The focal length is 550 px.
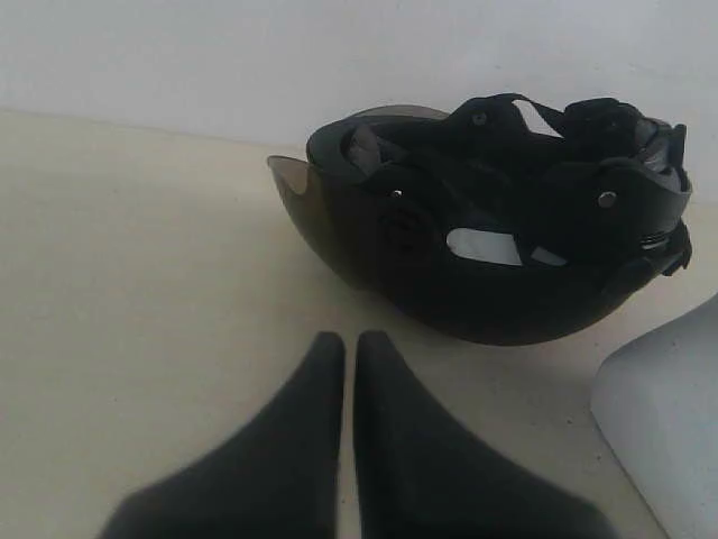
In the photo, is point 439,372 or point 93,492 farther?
point 439,372

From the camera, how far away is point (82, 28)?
63.6 centimetres

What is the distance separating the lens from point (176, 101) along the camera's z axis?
0.680 m

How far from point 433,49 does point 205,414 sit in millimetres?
486

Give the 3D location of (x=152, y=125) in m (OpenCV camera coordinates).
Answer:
(-0.259, -0.150, 0.698)

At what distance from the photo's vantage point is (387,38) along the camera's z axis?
64.1 cm

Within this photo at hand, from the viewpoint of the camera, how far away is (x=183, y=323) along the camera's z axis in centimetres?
40.8

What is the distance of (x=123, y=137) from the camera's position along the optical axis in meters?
0.672

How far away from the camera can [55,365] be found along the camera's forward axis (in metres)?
0.361

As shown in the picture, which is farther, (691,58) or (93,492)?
(691,58)

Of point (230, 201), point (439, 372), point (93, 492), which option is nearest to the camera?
point (93, 492)

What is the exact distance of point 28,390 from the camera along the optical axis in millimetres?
342

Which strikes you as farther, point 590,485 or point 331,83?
point 331,83

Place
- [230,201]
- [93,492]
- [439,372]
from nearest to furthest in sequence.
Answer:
[93,492]
[439,372]
[230,201]

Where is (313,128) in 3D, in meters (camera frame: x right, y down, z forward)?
(-0.056, -0.147, 0.697)

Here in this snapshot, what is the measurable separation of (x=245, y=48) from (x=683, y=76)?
518 mm

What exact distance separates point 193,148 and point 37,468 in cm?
44.2

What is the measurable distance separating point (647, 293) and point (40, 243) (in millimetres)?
552

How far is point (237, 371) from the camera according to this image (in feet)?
1.233

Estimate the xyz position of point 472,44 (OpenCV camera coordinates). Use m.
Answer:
(0.134, -0.232, 0.644)

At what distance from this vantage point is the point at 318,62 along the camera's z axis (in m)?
0.654

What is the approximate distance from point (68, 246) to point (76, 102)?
0.295 metres

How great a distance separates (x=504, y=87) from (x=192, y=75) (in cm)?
37.4
